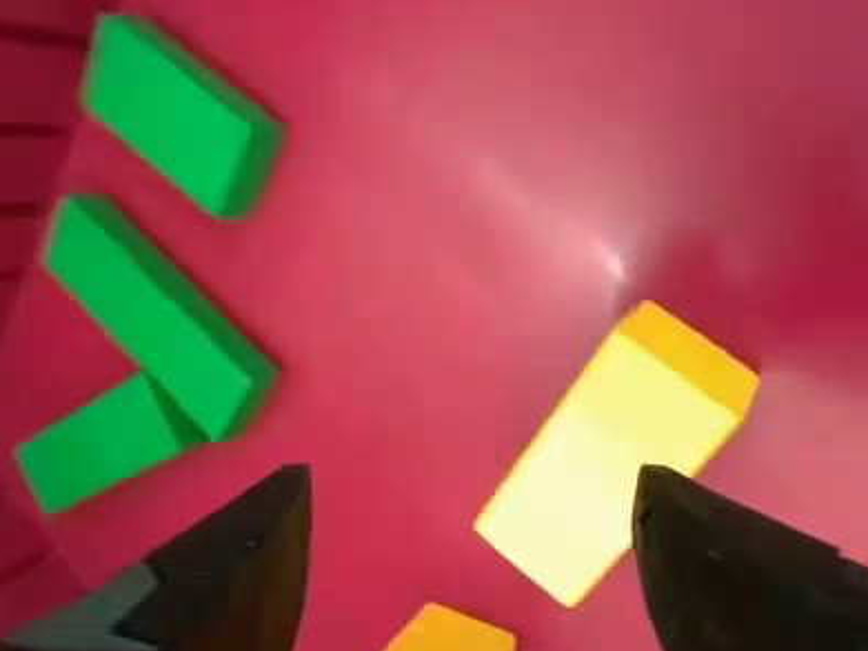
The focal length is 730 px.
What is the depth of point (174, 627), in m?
0.06
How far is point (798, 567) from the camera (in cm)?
7.2
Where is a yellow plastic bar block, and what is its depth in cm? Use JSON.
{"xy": [653, 405], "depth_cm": 14.6}
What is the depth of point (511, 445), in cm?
20.1
